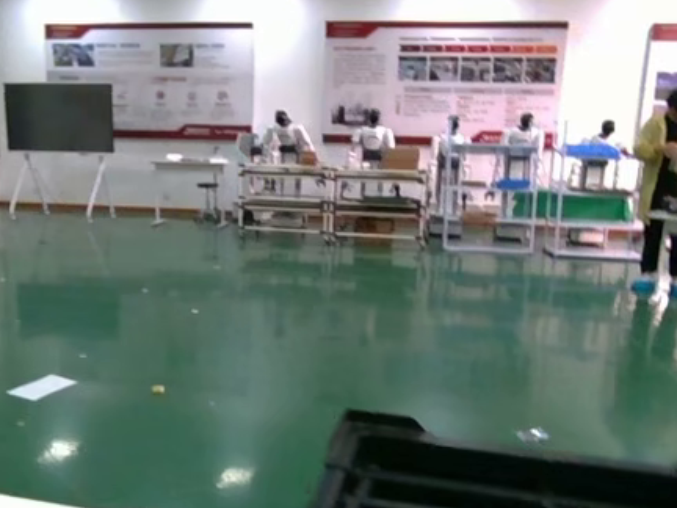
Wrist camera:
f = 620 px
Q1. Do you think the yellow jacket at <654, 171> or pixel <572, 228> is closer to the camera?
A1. the yellow jacket at <654, 171>

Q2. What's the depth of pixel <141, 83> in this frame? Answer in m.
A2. roughly 7.01 m

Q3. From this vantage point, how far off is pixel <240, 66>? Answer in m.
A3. roughly 6.90 m

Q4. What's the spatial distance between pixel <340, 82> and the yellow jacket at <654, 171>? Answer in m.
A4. roughly 3.39 m

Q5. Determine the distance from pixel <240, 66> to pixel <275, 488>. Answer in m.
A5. roughly 5.71 m

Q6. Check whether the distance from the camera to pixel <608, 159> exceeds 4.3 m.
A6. yes

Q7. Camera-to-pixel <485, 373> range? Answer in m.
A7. roughly 3.16 m

